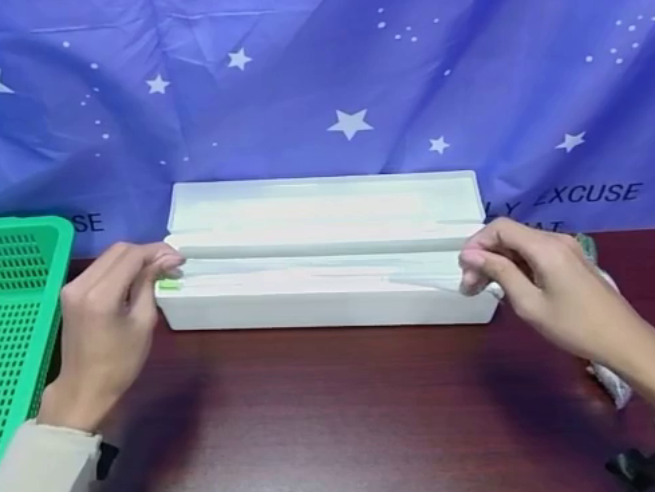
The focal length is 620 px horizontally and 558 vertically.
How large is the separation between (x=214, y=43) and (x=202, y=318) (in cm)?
29.8

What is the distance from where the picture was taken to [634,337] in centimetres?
40.8

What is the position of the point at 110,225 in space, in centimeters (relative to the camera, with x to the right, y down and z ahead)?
(-26.1, -2.8, 72.6)

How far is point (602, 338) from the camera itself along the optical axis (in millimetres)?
410

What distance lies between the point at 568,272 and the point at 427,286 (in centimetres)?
20.2

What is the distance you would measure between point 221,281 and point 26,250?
0.766 ft

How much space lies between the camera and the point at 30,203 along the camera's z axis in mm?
666

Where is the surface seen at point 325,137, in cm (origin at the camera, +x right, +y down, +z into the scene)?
(-0.4, -12.6, 65.0)

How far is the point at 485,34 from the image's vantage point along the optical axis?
595mm

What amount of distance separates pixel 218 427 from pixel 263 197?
277 millimetres

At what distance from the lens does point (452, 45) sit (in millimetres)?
573

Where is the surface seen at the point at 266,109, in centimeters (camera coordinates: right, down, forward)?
(-6.0, -14.6, 59.5)

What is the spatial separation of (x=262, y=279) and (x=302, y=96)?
20.1cm

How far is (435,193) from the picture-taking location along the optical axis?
67.5 cm

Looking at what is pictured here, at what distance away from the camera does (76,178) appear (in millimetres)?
655

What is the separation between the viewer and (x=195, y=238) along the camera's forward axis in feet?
2.128

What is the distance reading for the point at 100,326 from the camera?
1.360 feet
